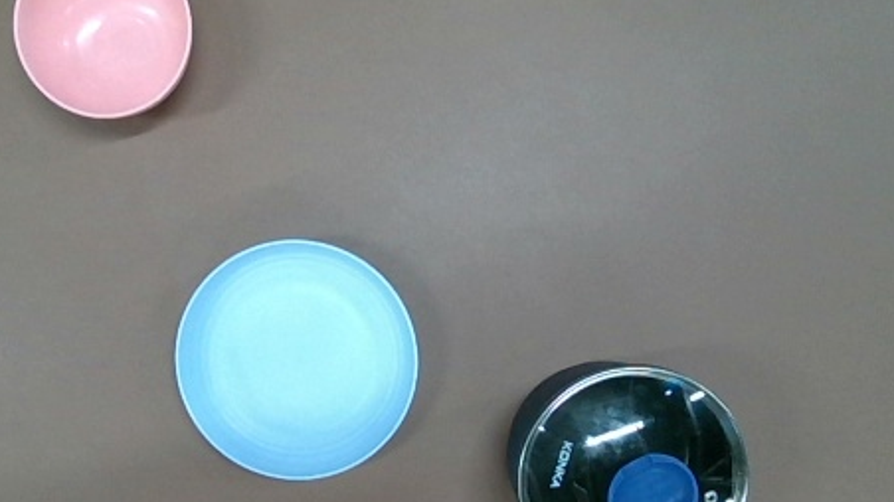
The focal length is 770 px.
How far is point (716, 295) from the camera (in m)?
0.631
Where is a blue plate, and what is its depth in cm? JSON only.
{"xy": [295, 350], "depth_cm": 64.6}
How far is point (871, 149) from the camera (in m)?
0.616
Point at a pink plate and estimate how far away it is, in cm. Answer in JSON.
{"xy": [101, 16], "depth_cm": 61.2}
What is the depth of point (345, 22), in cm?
61.8
